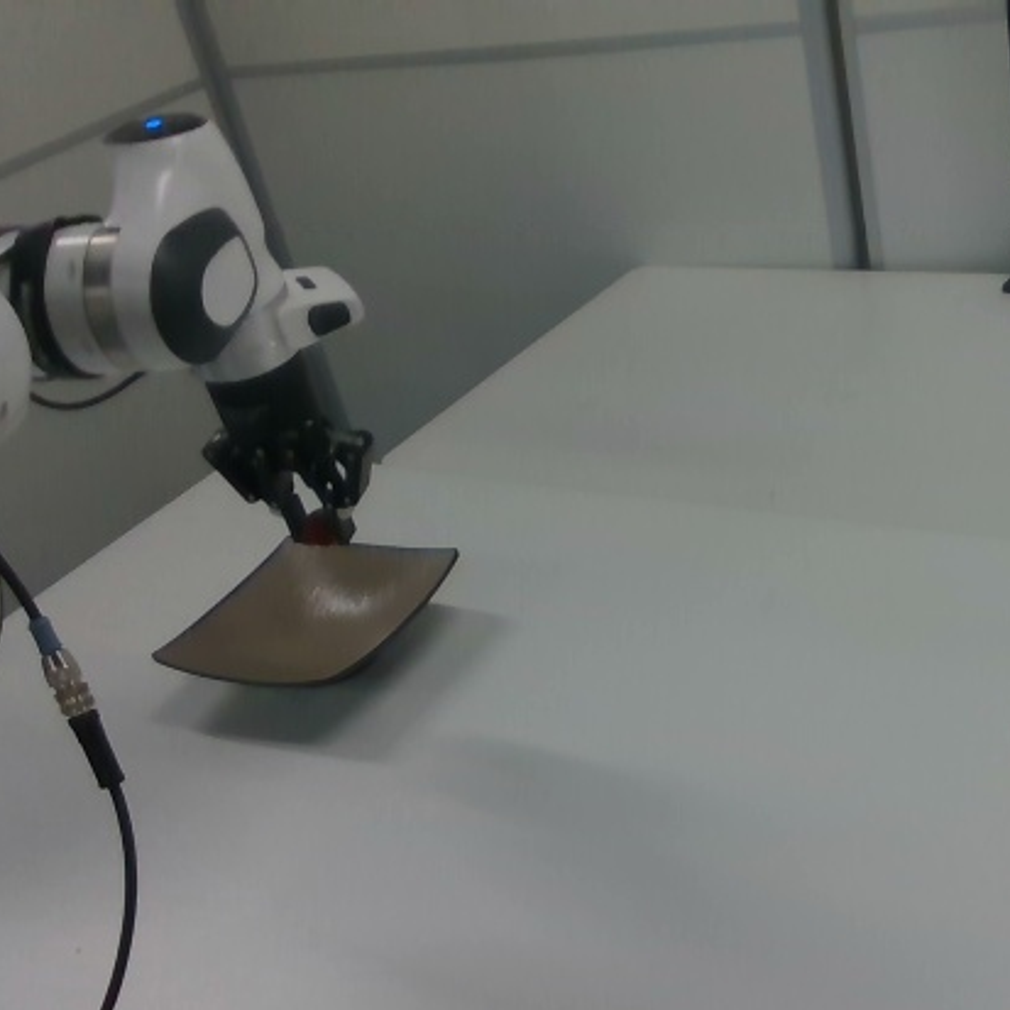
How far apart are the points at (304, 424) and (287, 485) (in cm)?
9.2
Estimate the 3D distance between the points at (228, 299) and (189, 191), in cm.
7.4
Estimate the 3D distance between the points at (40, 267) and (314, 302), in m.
0.197
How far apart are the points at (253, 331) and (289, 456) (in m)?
0.121
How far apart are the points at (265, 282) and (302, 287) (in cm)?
4.6
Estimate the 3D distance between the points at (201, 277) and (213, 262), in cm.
1.6
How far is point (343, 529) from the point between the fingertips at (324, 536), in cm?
3.0
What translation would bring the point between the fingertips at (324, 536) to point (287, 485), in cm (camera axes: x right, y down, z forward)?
-2.4, -4.1, -2.0
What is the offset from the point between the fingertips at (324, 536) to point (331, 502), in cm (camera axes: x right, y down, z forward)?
1.8, -2.6, -4.6
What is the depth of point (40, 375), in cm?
99.4
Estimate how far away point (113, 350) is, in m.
0.959
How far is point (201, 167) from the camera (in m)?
0.988
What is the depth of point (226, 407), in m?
1.109
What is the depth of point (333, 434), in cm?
115.5
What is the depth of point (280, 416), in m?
1.116
